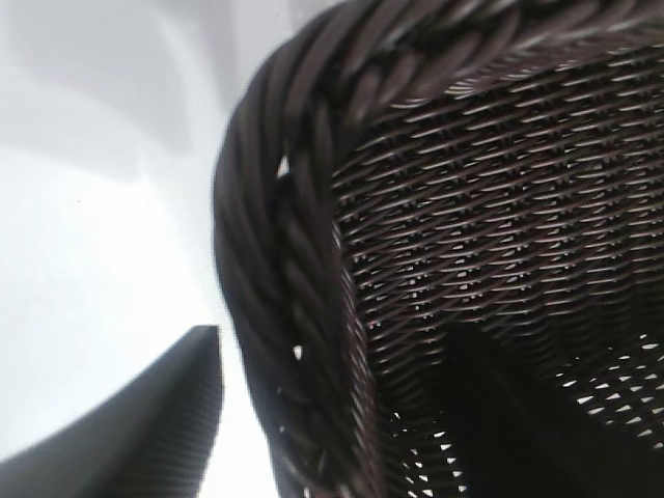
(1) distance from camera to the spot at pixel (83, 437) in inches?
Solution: ~2.8 inches.
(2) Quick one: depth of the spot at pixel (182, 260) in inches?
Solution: ~7.8 inches.
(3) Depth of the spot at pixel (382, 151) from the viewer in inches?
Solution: ~8.2 inches.
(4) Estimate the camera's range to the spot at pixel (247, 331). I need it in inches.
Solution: ~3.9 inches.
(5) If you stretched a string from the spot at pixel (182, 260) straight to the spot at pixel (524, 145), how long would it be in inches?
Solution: ~5.7 inches.
